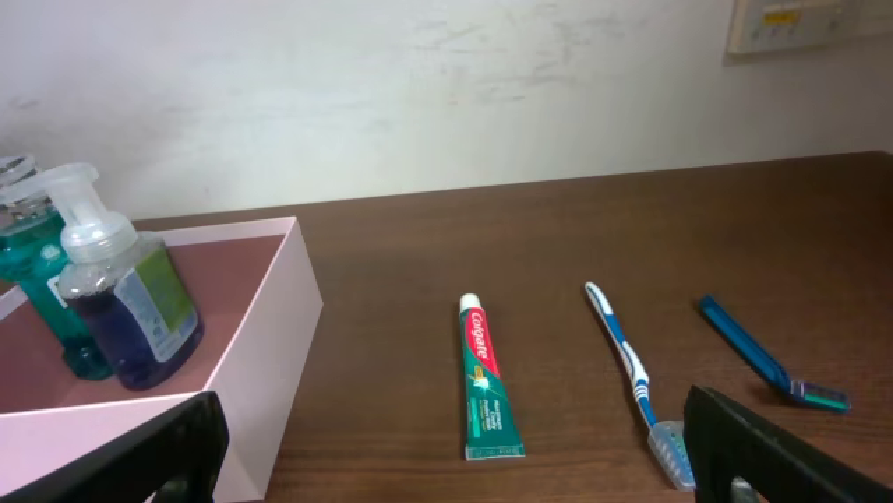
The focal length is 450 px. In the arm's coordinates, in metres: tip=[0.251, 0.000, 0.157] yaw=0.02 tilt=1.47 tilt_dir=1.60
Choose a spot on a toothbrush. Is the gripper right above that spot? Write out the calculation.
Toothbrush: pixel (674, 445)
Spot straight below the gripper: below the picture
Gap right in the picture: about 0.045 m
Gap up in the picture: about -0.008 m, ignoring height (the point only appears above the landing spot because of the viewpoint)
Picture right, in the arm's axes = (cos(yaw), sin(yaw)) = (cos(0.02), sin(0.02)) = (1.000, 0.020)
Picture up, in the arm's axes = (-sin(yaw), cos(yaw)) = (-0.020, 1.000)
Move = gap right * picture right + gap up * picture up = 0.045 * (1.000, 0.020) + (-0.008) * (-0.020, 1.000) = (0.045, -0.007) m
Goal = tip + move = (0.251, 0.000) + (0.045, -0.007) = (0.296, -0.007) m
Length of the move = sqrt(0.045^2 + (-0.007)^2) = 0.046 m
Lined up (within 0.02 m)? 0.046 >= 0.02, so no
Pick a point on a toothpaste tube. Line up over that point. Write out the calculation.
Toothpaste tube: pixel (494, 439)
Spot straight below the gripper: below the picture
Gap right in the picture: about 0.015 m
Gap up in the picture: about 0.113 m
Picture right, in the arm's axes = (cos(yaw), sin(yaw)) = (cos(0.02), sin(0.02)) = (1.000, 0.020)
Picture up, in the arm's axes = (-sin(yaw), cos(yaw)) = (-0.020, 1.000)
Move = gap right * picture right + gap up * picture up = 0.015 * (1.000, 0.020) + 0.113 * (-0.020, 1.000) = (0.013, 0.113) m
Goal = tip + move = (0.251, 0.000) + (0.013, 0.113) = (0.264, 0.113) m
Length of the move = sqrt(0.013^2 + 0.113^2) = 0.114 m
Lined up already (within 0.02 m)? 0.114 >= 0.02, so no
